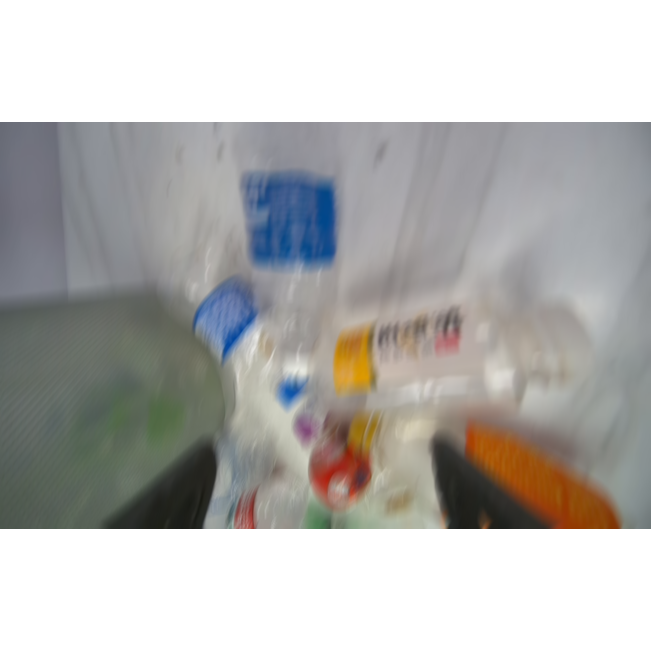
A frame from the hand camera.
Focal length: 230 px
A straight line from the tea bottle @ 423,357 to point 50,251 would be 60.2 cm long.
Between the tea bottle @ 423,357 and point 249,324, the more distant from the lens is point 249,324.
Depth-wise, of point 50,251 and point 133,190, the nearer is point 133,190.
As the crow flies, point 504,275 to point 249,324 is 18.6 cm.
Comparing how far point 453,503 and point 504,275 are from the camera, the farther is point 504,275.
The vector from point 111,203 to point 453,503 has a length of 43.9 cm.
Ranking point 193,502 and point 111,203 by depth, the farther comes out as point 111,203.
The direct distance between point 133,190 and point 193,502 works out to 33.2 cm.
